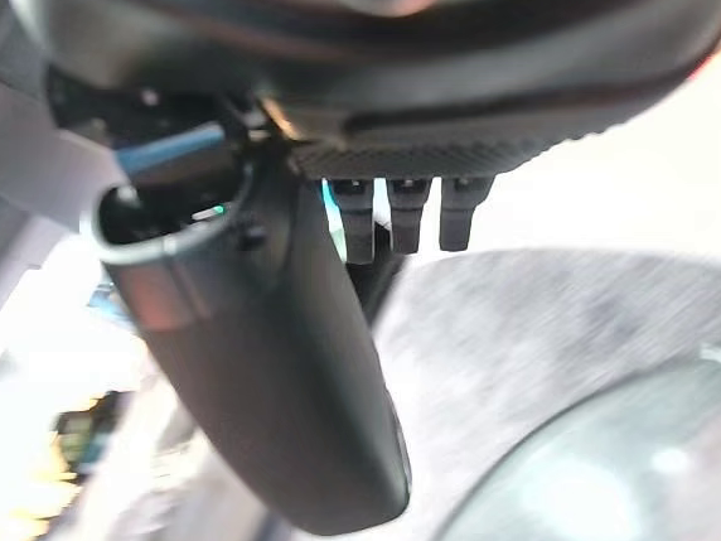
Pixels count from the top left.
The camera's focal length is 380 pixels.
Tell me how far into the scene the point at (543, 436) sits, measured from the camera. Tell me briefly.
Around 42.5 cm.

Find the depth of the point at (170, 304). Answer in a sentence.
It's roughly 5.2 cm from the lens.

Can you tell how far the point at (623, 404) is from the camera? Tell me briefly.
Approximately 35.9 cm.

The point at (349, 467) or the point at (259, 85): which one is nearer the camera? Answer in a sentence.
The point at (259, 85) is in front.

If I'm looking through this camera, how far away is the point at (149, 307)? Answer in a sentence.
I'd say 5.2 cm.

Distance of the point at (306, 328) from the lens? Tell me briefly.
About 6.1 cm from the camera.

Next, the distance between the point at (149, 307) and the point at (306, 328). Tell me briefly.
About 2.2 cm.

